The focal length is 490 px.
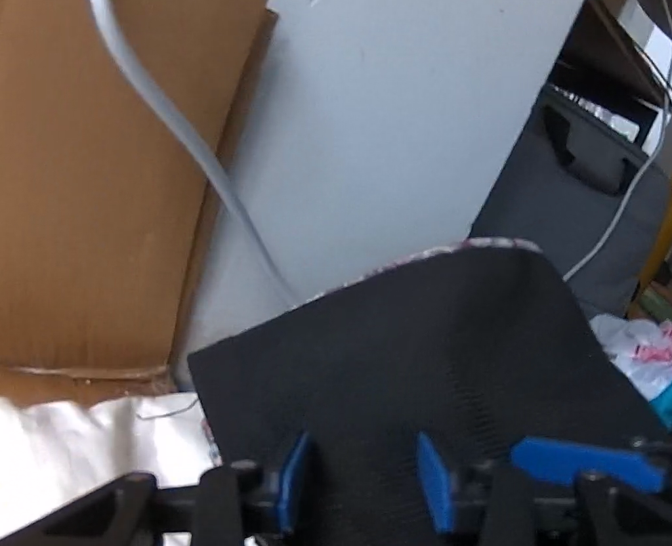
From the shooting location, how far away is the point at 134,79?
0.164 metres

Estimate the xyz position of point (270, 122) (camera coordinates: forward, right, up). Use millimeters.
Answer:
(237, -33, 77)

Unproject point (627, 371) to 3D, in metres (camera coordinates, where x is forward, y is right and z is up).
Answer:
(0.494, 0.349, -0.110)

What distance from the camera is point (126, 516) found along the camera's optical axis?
7.2 cm

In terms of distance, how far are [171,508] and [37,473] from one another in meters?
0.117

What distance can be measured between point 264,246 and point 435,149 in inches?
5.03

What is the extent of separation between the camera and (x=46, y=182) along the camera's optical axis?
19.1 cm

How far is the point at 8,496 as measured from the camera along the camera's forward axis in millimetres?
143

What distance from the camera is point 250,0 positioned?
0.178 m

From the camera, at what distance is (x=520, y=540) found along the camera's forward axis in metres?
0.063

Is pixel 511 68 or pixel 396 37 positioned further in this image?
pixel 511 68

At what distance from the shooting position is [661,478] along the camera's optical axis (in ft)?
0.437

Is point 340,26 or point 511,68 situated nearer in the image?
point 340,26

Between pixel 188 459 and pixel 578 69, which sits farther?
pixel 578 69

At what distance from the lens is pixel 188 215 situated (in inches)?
9.09

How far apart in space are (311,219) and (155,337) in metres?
0.113

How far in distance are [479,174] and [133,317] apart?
0.244 m

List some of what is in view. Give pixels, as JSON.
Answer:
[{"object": "black knitted garment", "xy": [418, 340]}]
